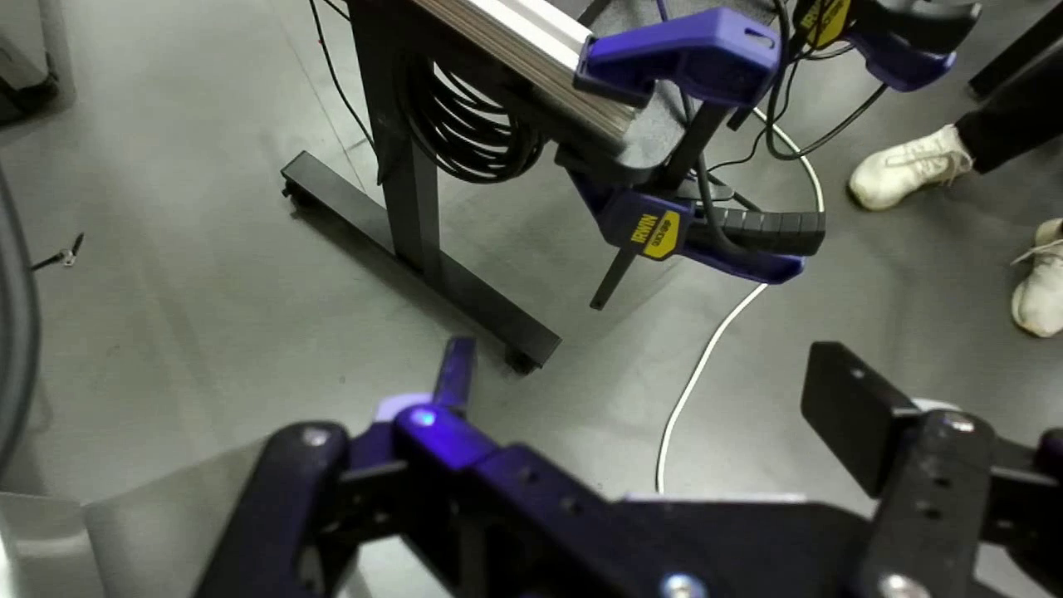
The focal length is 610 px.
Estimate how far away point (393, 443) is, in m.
0.11
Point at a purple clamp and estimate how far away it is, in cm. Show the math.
Position in the image: (714, 51)
Edge pixels: (607, 36), (779, 66)
Apparent size = sqrt((779 - 607)**2 + (66 - 36)**2) = 175 px
Actual size ~ 7.3 cm
Depth = focal length * actual size / apparent size = 610 * 7.3 / 175 = 25.4 cm
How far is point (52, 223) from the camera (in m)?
1.06
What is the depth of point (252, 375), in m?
1.02
